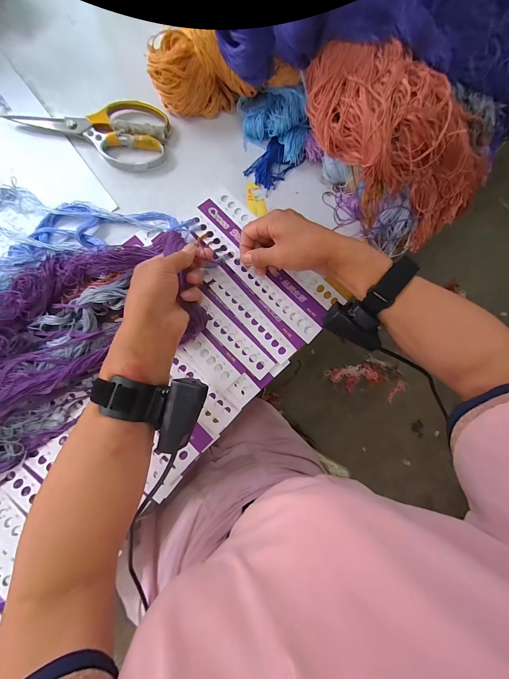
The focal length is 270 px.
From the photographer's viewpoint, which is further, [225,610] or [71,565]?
[71,565]

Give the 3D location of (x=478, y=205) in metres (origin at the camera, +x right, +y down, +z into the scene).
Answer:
(1.023, -0.613, 1.215)

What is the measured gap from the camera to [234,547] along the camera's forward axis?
0.232 m

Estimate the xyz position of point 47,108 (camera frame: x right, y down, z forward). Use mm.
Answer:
(-294, -328, 379)

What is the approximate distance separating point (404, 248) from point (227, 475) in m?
0.406

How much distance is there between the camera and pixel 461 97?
301mm

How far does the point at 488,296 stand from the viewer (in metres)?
1.361

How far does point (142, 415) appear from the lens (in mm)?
246

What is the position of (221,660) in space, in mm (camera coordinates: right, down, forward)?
(-19, 180, 149)

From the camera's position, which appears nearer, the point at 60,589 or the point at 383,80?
the point at 60,589

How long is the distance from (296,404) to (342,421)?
7.57 inches

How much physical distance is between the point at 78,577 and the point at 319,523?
18.7 cm

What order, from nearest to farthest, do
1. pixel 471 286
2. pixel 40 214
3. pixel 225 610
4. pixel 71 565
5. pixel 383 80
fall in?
1. pixel 225 610
2. pixel 71 565
3. pixel 383 80
4. pixel 40 214
5. pixel 471 286

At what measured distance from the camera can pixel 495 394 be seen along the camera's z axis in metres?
0.230

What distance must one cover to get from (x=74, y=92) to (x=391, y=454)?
4.371 feet

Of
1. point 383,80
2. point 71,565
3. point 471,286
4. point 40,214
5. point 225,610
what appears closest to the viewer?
point 225,610

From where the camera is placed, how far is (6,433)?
0.317m

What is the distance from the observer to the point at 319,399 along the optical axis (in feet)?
3.213

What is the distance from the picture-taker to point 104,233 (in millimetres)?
368

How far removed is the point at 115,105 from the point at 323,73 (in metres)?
0.285

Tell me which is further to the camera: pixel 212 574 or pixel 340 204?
pixel 340 204

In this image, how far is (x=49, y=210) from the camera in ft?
1.176

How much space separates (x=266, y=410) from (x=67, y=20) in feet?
2.210
